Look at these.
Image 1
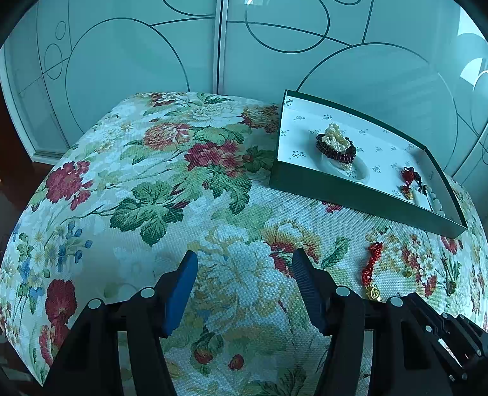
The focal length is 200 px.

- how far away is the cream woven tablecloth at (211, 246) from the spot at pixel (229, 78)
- 34.8 cm
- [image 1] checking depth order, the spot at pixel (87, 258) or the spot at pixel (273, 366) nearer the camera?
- the spot at pixel (273, 366)
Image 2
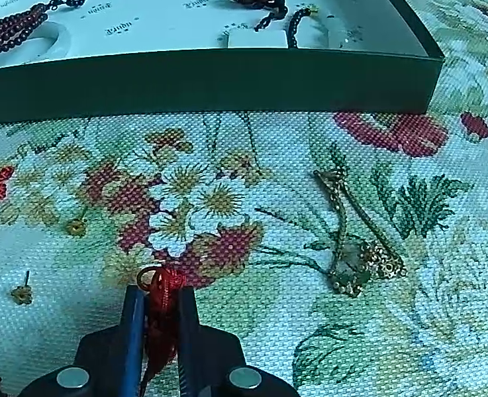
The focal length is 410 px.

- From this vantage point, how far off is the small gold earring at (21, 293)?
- 13.0 cm
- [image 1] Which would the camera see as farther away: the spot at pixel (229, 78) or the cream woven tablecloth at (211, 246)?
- the spot at pixel (229, 78)
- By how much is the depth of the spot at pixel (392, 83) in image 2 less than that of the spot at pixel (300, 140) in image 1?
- 6.9 cm
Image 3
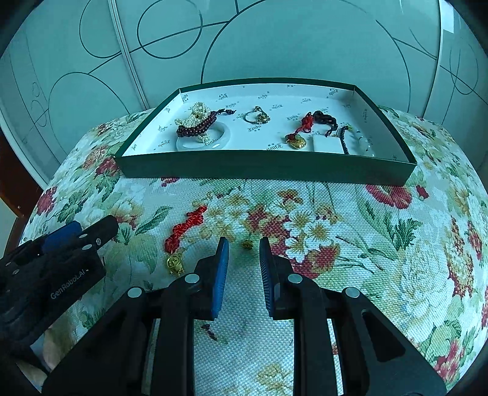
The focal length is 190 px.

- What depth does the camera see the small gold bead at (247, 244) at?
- 14.0 cm
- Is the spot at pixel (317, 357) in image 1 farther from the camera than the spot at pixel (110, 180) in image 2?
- no
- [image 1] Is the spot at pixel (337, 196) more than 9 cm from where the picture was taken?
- yes
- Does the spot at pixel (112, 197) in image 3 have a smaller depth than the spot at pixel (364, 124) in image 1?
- yes
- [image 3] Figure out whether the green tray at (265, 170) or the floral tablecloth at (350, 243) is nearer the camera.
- the floral tablecloth
